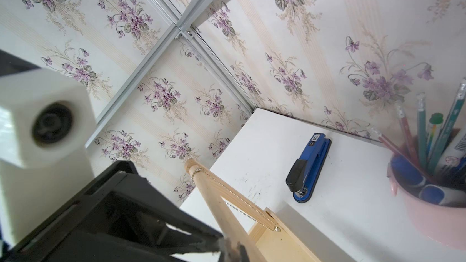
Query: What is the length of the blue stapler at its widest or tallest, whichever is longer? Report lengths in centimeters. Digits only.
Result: 15.0
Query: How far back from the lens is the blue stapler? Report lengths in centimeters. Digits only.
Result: 39.1
